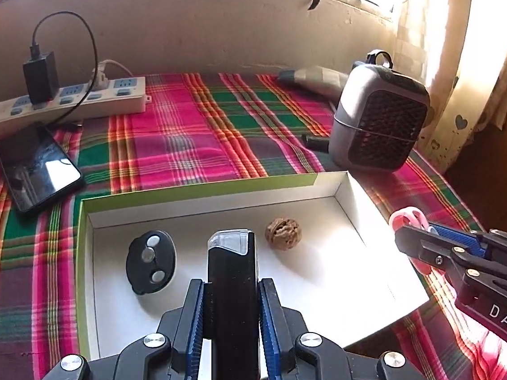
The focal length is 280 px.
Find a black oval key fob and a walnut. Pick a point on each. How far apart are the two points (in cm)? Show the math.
Black oval key fob: at (151, 262), depth ≈ 17.8 cm
Walnut: at (283, 232), depth ≈ 20.7 cm
Gap in the image plane ≈ 9.5 cm
Depth gap = 20.7 - 17.8 = 2.9 cm
Total distance = √(gap in the image plane² + depth gap²) = √(9.5² + 2.9²) = 9.9 cm
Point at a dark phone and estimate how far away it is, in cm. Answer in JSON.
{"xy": [39, 170], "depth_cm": 23.2}
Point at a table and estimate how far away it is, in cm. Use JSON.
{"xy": [160, 150], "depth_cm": 28.5}
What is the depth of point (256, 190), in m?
0.234
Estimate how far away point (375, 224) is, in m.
0.223
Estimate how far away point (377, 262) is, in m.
0.222
